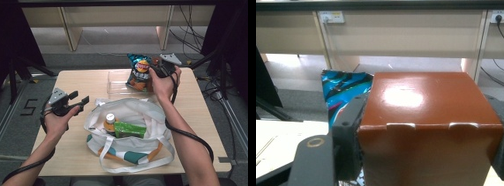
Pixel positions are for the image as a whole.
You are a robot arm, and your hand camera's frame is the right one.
Depth reading at the brown box at [429, 132]?
Answer: 0.07 m.
From this vantage point, how far off is the chip bag at [342, 90]?
Answer: 0.20 m.
For this image, determine the depth of the spot at [477, 167].
Answer: 0.08 m.
